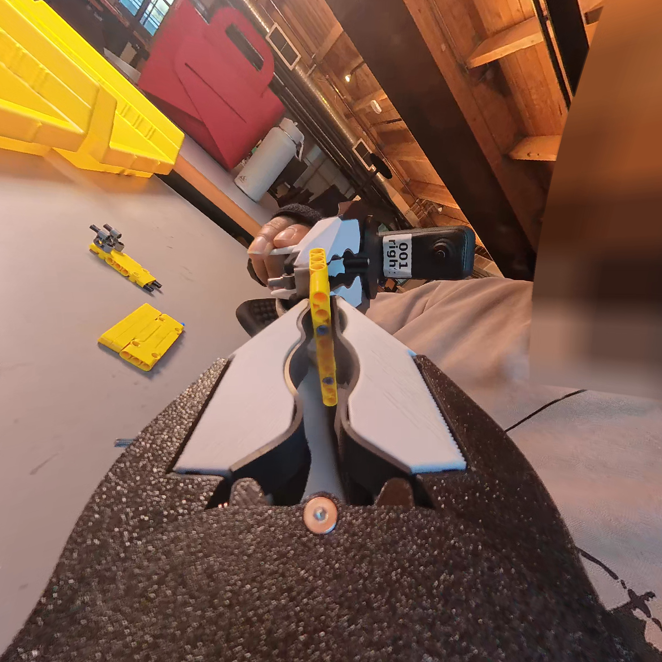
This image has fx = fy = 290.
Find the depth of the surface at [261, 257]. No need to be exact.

~8 inches

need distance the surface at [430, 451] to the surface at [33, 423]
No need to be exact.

~8 inches

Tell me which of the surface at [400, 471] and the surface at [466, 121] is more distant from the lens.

the surface at [466, 121]

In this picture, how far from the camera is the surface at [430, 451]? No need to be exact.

~3 inches

